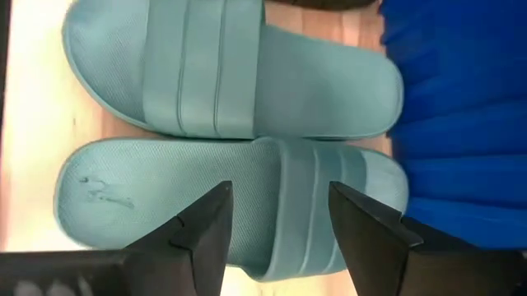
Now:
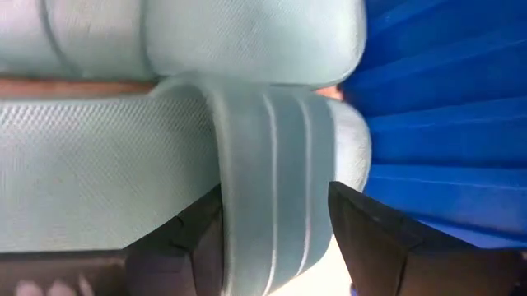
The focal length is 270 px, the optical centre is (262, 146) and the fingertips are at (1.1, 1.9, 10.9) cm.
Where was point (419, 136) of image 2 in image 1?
[448, 176]
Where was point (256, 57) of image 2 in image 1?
[322, 121]
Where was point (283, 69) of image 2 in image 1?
[341, 128]
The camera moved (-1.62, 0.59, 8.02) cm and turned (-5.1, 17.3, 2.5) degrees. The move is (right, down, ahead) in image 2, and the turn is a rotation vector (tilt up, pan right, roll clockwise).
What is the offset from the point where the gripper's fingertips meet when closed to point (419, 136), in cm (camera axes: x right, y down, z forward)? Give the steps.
In image 1: (448, 176)
Lens distortion: small
Corrected for the turn = (448, 176) rotated by (5.1, -17.3, -2.5) degrees = (346, 144)
Shift in x = 346 - 419 = -73 px
Pixels from centre = 346 - 262 = 84 px
Depth = (focal length * move right - pixels from centre * move ahead) / shift = (270 * (-1.62) - 84 * 8.02) / (-73) = (-437.4 - 673.68) / (-73) = -1111.08 / (-73) = 15.2 cm
Right of the camera = (x - centre x) * depth / focal length = (419 - 262) * 15.2 / 270 = 8.8 cm
Down from the camera = (y - centre y) * depth / focal length = (136 - 146) * 15.2 / 270 = -0.6 cm
From the fingertips = (right, down, depth) - fingertips = (8.8, -0.6, 15.2) - (1.1, 1.9, 10.9) = (7.7, -2.5, 4.3) cm
Between the fingers? no
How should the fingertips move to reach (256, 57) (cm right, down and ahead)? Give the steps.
In image 1: (322, 121)
Lens distortion: small
Corrected for the turn = (322, 121) rotated by (5.1, -17.3, -2.5) degrees = (238, 96)
Shift in y = 96 - 57 = 39 px
Pixels from centre = 96 - 146 = -50 px
Depth = (focal length * move down - pixels from centre * move ahead) / shift = (270 * 0.59 - (-50) * 8.02) / 39 = (159.3 - (-401)) / 39 = 560.3 / 39 = 14.4 cm
Right of the camera = (x - centre x) * depth / focal length = (256 - 262) * 14.4 / 270 = -0.3 cm
Down from the camera = (y - centre y) * depth / focal length = (57 - 146) * 14.4 / 270 = -4.7 cm
From the fingertips = (right, down, depth) - fingertips = (-0.3, -4.7, 14.4) - (1.1, 1.9, 10.9) = (-1.4, -6.6, 3.5) cm
Between the fingers? no
